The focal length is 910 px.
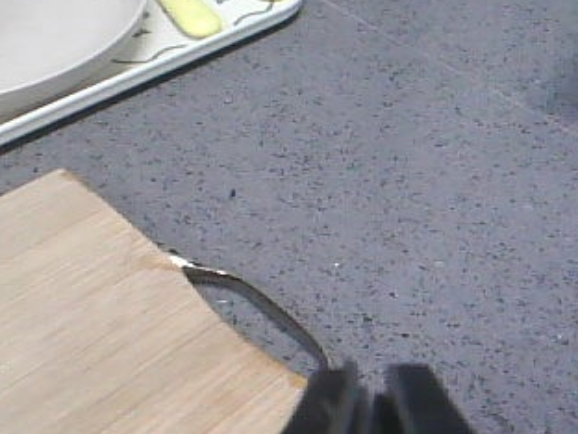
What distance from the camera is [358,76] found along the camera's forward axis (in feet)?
1.592

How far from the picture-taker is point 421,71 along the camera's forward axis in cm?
49.0

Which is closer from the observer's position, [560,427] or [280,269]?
[560,427]

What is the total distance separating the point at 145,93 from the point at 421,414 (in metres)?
0.389

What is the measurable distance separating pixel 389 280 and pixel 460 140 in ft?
0.339

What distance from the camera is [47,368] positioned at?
32.9 cm

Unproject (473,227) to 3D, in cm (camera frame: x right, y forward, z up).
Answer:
(8.3, 40.2, -0.5)

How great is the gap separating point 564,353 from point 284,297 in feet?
0.375

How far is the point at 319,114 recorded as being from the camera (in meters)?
0.462

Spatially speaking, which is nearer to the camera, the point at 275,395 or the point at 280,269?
the point at 275,395

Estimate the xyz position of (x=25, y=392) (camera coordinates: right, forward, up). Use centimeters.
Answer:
(-9.0, 32.2, -6.0)

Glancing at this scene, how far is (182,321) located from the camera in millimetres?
344

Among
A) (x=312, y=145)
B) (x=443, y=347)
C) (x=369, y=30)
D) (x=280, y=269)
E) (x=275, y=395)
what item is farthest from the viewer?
(x=369, y=30)

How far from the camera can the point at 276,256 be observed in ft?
1.279

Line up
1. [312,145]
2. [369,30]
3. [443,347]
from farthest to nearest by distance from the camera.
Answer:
[369,30]
[312,145]
[443,347]

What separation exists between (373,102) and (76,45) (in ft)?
0.525

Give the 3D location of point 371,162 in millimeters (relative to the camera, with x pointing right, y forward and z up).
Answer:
(40, 435, 26)

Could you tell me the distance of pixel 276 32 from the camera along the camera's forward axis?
51.6cm

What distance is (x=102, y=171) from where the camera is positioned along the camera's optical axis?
430 mm

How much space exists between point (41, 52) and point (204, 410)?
25.0 cm

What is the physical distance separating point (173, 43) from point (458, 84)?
156mm

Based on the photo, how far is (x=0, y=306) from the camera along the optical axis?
1.147ft
